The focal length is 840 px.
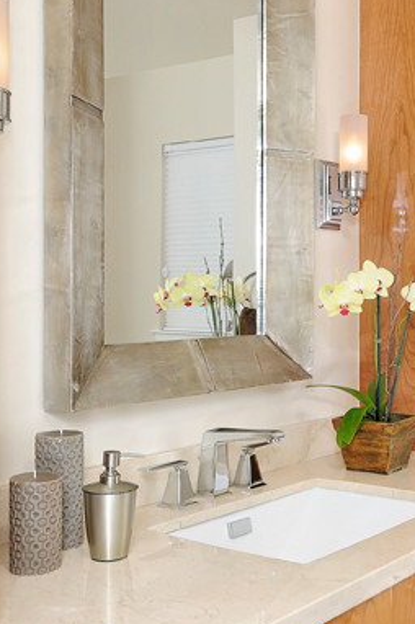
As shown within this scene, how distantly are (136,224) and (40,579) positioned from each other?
746mm

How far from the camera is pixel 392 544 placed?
1.44 metres

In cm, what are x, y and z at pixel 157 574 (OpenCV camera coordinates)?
(-8, 40, 130)

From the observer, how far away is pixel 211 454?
5.89 feet

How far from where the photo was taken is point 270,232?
82.1 inches

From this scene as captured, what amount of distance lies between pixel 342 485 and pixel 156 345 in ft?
1.86

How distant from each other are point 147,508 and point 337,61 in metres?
1.38

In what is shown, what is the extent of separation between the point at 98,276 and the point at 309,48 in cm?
93

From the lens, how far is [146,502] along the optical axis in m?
1.73

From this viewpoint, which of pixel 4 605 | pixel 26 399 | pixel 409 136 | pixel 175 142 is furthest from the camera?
pixel 409 136

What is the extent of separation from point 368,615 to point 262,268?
979 mm

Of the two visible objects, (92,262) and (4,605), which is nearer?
(4,605)

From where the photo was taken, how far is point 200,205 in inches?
74.9

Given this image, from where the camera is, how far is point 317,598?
3.85 feet

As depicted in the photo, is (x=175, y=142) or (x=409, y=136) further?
(x=409, y=136)

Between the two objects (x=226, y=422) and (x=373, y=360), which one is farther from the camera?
(x=373, y=360)

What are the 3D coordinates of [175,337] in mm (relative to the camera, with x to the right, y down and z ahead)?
(-68, 55, 1829)

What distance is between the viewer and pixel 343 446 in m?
2.06

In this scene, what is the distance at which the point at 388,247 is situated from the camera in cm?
239

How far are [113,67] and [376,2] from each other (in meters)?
1.08

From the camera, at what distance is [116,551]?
1366mm

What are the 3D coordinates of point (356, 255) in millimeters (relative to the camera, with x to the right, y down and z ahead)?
(443, -167, 2466)

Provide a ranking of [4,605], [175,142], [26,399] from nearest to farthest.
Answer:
[4,605], [26,399], [175,142]
